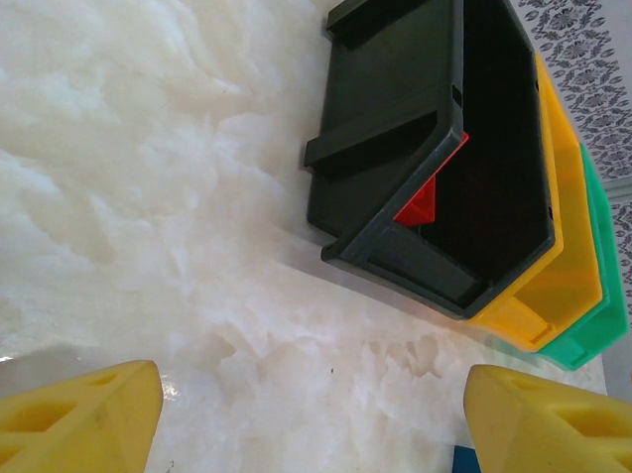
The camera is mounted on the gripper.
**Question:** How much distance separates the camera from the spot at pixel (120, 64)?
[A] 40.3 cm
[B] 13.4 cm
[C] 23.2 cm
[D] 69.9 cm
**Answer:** [B] 13.4 cm

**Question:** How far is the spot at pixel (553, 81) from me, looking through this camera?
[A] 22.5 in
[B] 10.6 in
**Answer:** [A] 22.5 in

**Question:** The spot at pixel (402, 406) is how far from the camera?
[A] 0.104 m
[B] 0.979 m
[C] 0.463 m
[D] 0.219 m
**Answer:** [D] 0.219 m

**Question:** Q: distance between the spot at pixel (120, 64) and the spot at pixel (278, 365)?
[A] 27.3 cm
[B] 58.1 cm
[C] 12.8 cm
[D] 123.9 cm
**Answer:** [C] 12.8 cm

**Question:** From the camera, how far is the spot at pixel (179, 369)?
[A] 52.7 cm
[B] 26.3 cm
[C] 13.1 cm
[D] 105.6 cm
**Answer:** [C] 13.1 cm

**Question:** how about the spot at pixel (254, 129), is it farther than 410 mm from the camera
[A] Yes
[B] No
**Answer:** [B] No

